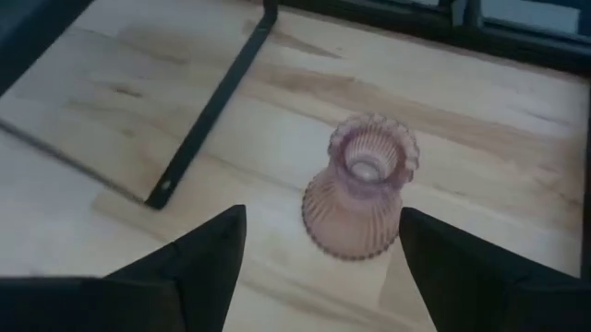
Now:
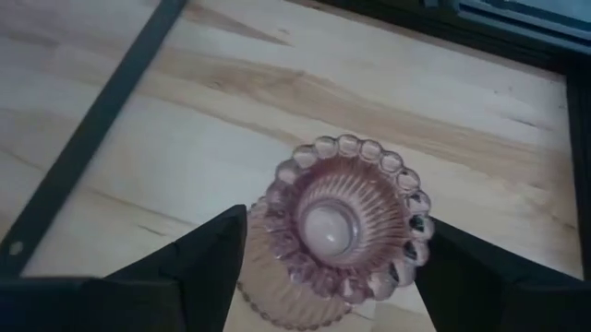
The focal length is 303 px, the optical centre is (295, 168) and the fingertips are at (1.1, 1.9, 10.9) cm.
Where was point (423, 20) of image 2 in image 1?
[454, 36]
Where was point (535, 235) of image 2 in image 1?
[540, 207]
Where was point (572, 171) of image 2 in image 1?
[584, 158]
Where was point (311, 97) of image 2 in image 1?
[359, 96]
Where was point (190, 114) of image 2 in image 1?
[272, 108]
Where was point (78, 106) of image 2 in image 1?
[200, 102]
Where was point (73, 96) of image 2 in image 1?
[194, 97]
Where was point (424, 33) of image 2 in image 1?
[456, 46]
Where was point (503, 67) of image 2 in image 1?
[528, 72]
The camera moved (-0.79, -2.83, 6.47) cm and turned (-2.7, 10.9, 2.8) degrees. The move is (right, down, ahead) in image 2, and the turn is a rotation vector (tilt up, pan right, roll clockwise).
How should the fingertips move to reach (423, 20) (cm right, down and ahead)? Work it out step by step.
Match in image 1: (454, 36)
Lens distortion: small
Without the rotation = (454, 36) rotated by (2.7, -10.9, -2.8) degrees = (383, 23)
Shift in x = 383 - 423 = -40 px
Pixels from centre = 383 - 295 = 88 px
Depth = (focal length * move right - pixels from centre * move ahead) / shift = (303 * (-0.79) - 88 * 6.47) / (-40) = (-239.37 - 569.36) / (-40) = -808.73 / (-40) = 20.2 cm
Right of the camera = (x - centre x) * depth / focal length = (423 - 295) * 20.2 / 303 = 8.5 cm
Down from the camera = (y - centre y) * depth / focal length = (20 - 168) * 20.2 / 303 = -9.9 cm
From the fingertips = (right, down, depth) - fingertips = (8.5, -9.9, 20.2) - (1.1, 1.9, 10.9) = (7.4, -11.8, 9.3) cm
Between the fingers? no
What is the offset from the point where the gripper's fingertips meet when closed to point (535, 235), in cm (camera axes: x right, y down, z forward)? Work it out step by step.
Match in image 1: (540, 207)
Lens distortion: small
Without the rotation = (540, 207) rotated by (2.7, -10.9, -2.8) degrees = (457, 180)
Shift in x = 457 - 535 = -78 px
Pixels from centre = 457 - 295 = 162 px
Depth = (focal length * move right - pixels from centre * move ahead) / shift = (303 * (-0.79) - 162 * 6.47) / (-78) = (-239.37 - 1048.14) / (-78) = -1287.51 / (-78) = 16.5 cm
Right of the camera = (x - centre x) * depth / focal length = (535 - 295) * 16.5 / 303 = 13.1 cm
Down from the camera = (y - centre y) * depth / focal length = (235 - 168) * 16.5 / 303 = 3.6 cm
From the fingertips = (right, down, depth) - fingertips = (13.1, 3.6, 16.5) - (1.1, 1.9, 10.9) = (12.0, 1.7, 5.6) cm
Between the fingers? no
